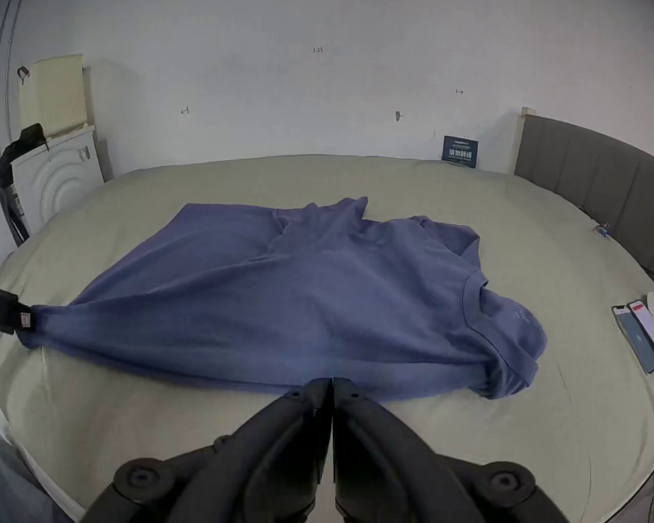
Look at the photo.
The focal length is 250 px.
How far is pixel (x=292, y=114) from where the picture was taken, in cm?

It's about 94.2 cm away.

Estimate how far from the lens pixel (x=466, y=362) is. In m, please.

Roughly 0.181 m from the viewpoint.

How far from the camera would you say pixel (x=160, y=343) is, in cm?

Somewhere near 18.9 cm.

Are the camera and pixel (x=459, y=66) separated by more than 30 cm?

yes

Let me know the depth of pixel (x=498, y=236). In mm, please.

393 mm or so.

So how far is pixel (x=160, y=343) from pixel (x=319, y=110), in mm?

Just about 1030 mm.

